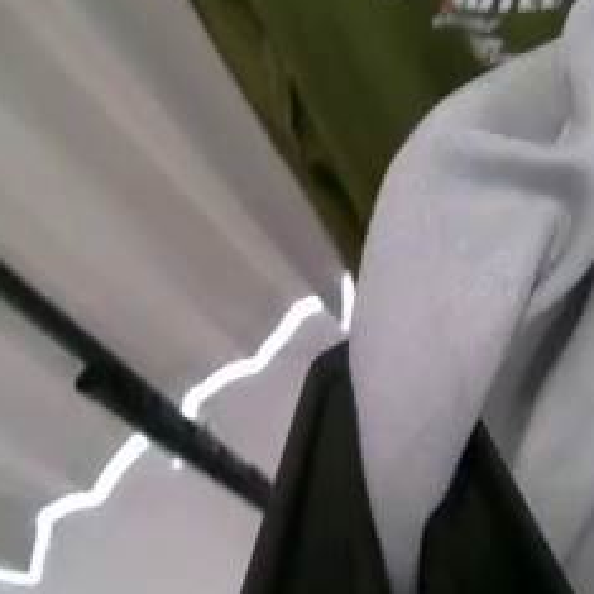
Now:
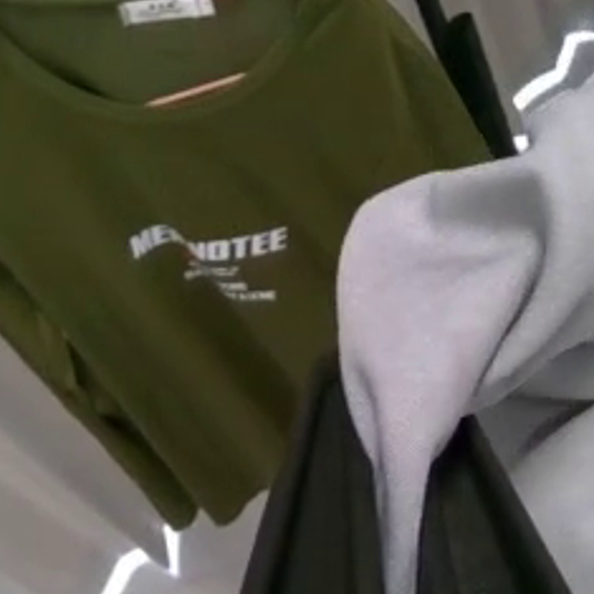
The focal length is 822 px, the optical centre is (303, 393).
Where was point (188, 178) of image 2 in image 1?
out of view
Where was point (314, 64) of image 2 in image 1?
out of view
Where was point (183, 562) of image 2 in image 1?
[355, 321]
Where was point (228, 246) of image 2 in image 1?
out of view
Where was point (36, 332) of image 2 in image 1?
[259, 62]
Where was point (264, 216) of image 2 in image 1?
out of view
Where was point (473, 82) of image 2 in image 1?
out of view
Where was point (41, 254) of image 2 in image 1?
out of view
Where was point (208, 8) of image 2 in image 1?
out of view
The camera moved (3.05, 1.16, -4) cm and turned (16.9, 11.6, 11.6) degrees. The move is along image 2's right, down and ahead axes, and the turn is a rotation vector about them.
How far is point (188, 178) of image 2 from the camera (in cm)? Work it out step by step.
In image 1: out of view, so can't triangulate
Depth ≈ 62.1 cm
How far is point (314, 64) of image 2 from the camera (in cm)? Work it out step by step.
In image 1: out of view, so can't triangulate
Depth ≈ 54.3 cm
